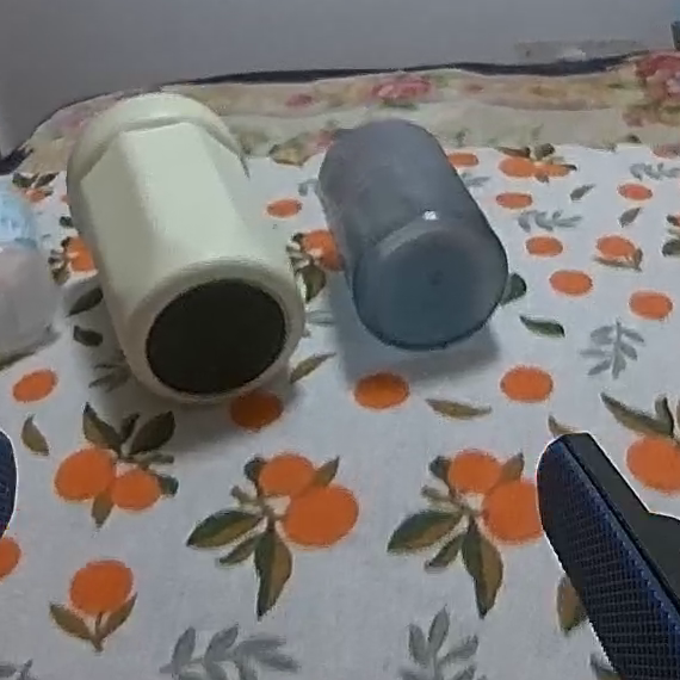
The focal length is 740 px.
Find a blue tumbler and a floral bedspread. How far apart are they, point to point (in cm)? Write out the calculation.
Blue tumbler: pixel (425, 263), depth: about 27.1 cm
Floral bedspread: pixel (292, 612), depth: about 19.4 cm
Offset across the image: about 11.2 cm
Depth offset = 27.1 - 19.4 = 7.7 cm
Straight-line distance = sqrt(offset across the image^2 + depth offset^2) = sqrt(11.2^2 + 7.7^2) = 13.6 cm
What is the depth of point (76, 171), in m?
0.332
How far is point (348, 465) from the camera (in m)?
0.244
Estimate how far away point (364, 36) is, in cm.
219.1
